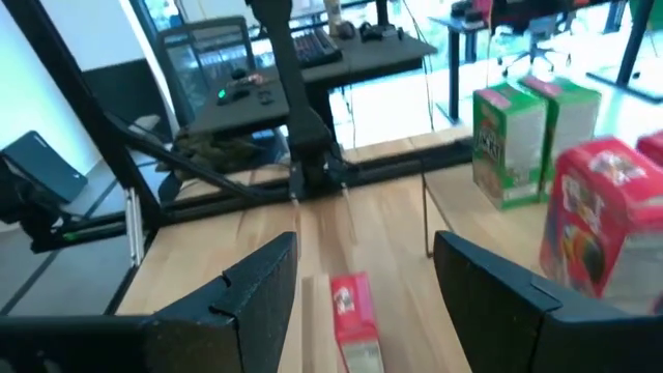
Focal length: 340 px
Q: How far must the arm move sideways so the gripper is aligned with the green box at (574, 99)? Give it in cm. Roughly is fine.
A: right by 20 centimeters
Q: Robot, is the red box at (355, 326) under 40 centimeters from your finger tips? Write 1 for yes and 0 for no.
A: 1
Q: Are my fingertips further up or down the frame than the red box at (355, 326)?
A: up
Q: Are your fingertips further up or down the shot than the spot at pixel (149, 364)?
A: up
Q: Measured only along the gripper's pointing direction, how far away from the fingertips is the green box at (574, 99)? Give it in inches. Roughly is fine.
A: around 9 inches
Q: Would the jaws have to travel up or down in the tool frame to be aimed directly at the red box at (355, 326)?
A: down
